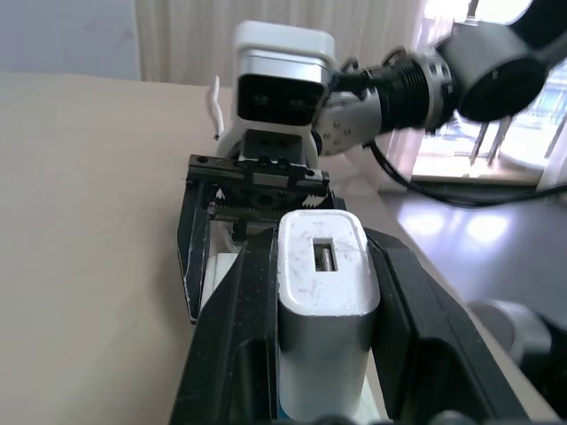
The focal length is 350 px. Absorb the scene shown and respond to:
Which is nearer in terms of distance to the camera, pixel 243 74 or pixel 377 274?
pixel 377 274

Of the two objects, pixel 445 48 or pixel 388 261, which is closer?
pixel 388 261

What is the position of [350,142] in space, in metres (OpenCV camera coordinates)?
(0.055, -0.060, 0.290)

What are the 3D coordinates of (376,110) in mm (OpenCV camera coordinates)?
(72, -81, 270)

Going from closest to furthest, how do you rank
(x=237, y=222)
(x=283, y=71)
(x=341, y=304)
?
(x=341, y=304) < (x=283, y=71) < (x=237, y=222)

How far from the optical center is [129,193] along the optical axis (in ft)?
0.954

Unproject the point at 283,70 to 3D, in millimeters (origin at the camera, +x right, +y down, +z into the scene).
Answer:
(0, -64, 154)

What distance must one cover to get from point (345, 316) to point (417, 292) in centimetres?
1.5

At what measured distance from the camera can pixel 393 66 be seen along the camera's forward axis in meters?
0.273

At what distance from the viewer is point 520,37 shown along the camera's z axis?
0.248 m

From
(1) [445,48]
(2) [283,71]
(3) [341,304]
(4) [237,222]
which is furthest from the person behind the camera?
(1) [445,48]

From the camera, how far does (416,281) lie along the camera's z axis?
0.070m

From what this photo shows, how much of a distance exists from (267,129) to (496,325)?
306mm

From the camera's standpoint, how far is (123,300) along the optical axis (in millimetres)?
193

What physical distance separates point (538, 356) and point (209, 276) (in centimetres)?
33.7

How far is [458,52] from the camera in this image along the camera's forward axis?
0.880 feet

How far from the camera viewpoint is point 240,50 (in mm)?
155

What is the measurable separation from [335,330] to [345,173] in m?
0.293

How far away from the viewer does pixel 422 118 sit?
0.279 metres

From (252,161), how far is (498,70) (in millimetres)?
192

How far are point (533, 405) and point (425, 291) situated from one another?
0.127 meters

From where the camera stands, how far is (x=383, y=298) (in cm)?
7.3

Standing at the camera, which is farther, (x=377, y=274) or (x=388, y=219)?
(x=388, y=219)
